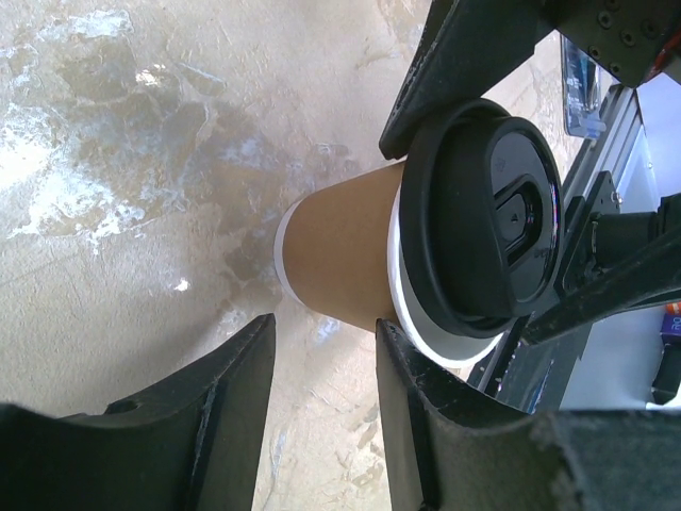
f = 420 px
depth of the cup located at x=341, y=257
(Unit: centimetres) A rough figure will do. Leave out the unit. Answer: 16
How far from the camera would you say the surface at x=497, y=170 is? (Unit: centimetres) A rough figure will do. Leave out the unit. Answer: 13
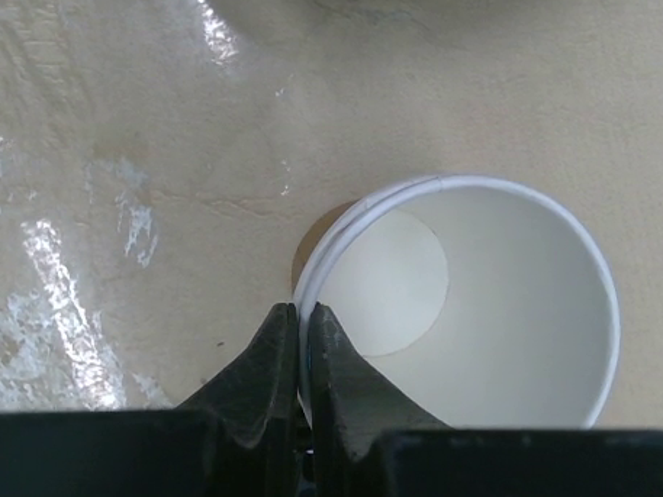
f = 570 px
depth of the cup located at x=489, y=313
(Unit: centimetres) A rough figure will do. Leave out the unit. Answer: 20
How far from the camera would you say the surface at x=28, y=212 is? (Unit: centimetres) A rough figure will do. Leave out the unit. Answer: 23
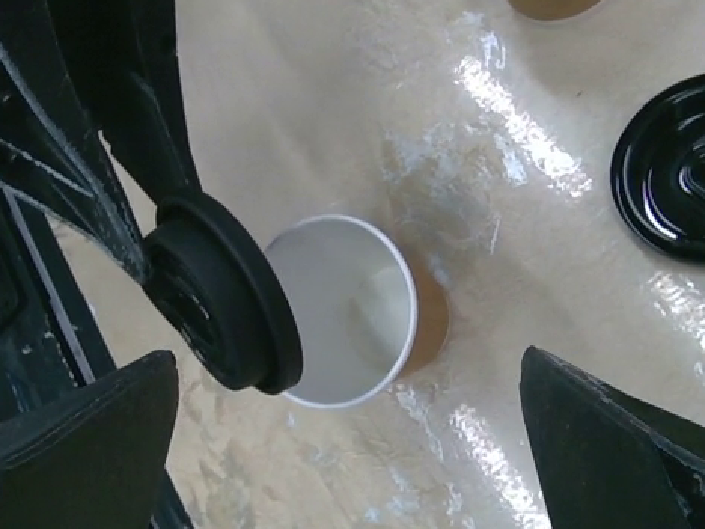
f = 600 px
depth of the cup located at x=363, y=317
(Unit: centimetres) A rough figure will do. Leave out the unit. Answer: 36
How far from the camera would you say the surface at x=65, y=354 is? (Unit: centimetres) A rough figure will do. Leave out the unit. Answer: 48
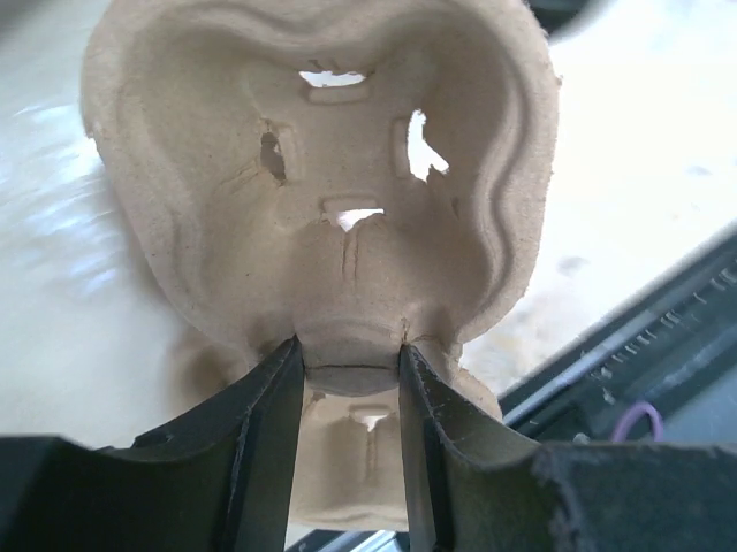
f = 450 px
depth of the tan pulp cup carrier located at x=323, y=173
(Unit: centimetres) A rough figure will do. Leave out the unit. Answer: 14
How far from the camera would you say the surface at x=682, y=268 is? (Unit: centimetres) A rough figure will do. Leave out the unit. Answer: 40
